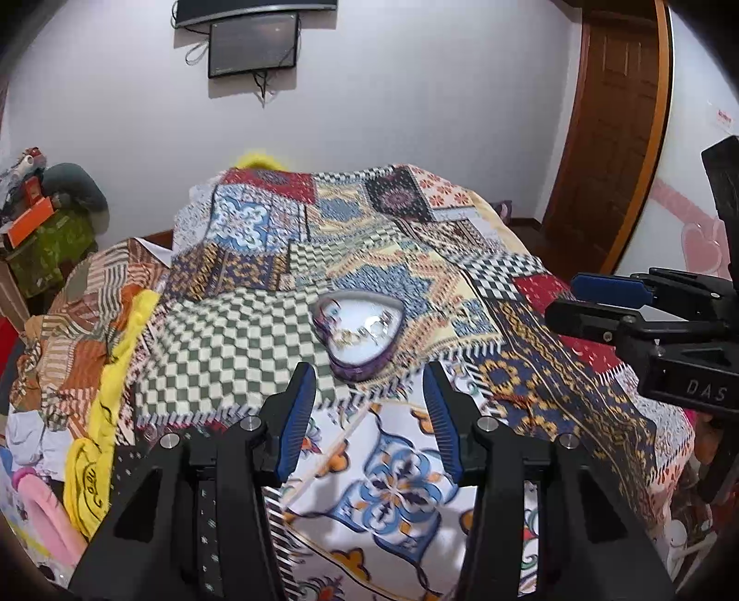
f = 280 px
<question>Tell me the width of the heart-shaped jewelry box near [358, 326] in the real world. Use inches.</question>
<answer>3.4</answer>
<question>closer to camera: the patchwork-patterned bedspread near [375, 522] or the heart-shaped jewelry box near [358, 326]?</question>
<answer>patchwork-patterned bedspread</answer>
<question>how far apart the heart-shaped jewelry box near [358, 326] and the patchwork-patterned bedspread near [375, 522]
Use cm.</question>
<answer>19.2</answer>
